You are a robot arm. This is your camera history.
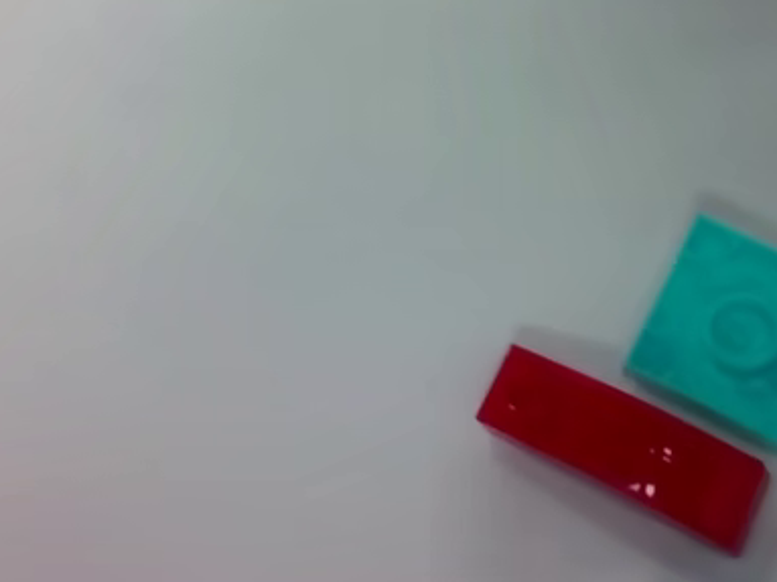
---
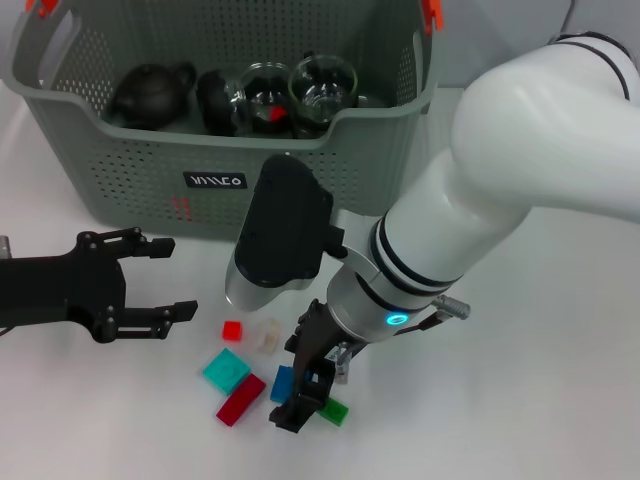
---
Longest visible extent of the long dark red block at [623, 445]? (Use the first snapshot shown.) Around 4.8 centimeters
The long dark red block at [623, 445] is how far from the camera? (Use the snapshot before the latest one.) Around 21.0 centimeters
